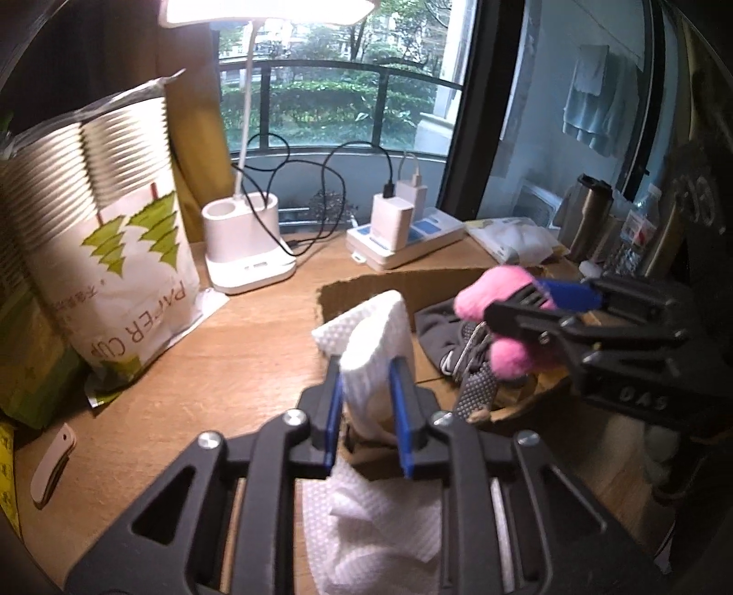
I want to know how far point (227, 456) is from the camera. 63 millimetres
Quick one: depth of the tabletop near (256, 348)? 234 millimetres
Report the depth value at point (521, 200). 2036 millimetres
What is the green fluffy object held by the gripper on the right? It is pink, not green.
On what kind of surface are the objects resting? The objects are resting on a light brown wooden tabletop.
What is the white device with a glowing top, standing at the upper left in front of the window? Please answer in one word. Lamp
